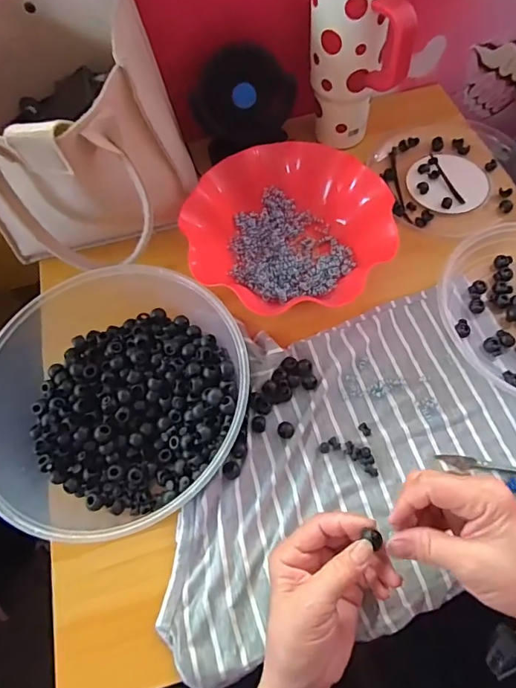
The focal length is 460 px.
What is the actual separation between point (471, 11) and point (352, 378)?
52.3 centimetres

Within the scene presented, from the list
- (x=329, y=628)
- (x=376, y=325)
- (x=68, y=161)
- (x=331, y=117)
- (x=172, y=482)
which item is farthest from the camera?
(x=331, y=117)

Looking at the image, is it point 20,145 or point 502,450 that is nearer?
point 20,145

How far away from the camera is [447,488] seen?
32.1 cm

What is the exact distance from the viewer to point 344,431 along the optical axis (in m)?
0.447

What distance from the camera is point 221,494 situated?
0.430m

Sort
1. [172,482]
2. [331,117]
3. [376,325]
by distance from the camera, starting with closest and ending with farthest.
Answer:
[172,482] → [376,325] → [331,117]

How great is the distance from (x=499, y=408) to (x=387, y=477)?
0.426ft

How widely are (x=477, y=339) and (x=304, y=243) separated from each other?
0.218 meters

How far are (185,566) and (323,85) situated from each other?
1.744 feet

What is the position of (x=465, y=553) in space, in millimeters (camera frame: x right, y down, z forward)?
(135, 136, 307)

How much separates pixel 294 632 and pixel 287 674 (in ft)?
0.089

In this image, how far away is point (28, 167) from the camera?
39.6 centimetres

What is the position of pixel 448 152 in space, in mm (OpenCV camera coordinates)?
(254, -255, 590)

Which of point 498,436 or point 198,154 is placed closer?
point 498,436

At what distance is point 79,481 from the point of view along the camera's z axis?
1.421 feet

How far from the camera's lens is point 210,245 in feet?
1.705

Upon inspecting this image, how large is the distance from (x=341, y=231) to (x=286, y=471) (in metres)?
0.276

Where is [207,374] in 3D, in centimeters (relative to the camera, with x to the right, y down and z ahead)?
(-4.6, 2.7, 42.7)

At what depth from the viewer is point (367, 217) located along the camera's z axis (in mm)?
487

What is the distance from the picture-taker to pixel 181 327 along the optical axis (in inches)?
18.00

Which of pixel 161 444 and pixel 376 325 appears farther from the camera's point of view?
pixel 376 325

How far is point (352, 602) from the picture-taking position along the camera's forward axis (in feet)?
1.232
